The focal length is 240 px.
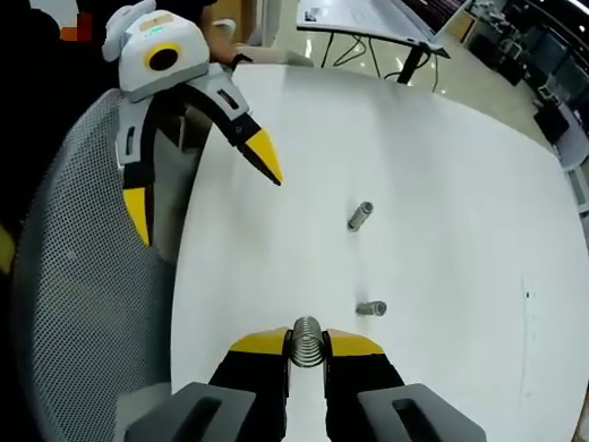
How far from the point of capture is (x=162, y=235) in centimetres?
27.7

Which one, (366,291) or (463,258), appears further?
(463,258)

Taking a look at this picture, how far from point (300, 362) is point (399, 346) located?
214mm

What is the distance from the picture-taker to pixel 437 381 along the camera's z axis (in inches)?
8.76

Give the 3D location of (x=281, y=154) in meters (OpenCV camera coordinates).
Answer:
(-0.019, -0.097, 0.340)

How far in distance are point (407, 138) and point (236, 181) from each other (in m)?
0.302

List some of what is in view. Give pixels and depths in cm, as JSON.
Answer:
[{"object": "spring", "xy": [306, 342], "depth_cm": 10.3}]

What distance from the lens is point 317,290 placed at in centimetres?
26.7

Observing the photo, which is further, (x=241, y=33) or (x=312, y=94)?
(x=241, y=33)

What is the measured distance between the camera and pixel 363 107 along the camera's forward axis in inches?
15.77

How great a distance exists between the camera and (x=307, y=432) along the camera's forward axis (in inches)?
7.73

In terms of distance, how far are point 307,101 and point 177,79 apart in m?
0.281

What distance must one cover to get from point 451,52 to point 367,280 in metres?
4.090

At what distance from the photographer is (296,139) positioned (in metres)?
0.353

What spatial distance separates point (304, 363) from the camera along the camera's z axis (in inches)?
3.70

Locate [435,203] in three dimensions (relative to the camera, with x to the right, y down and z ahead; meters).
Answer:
(0.220, -0.029, 0.328)

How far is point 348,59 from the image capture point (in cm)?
177.6

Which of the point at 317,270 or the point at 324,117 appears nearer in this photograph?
the point at 317,270
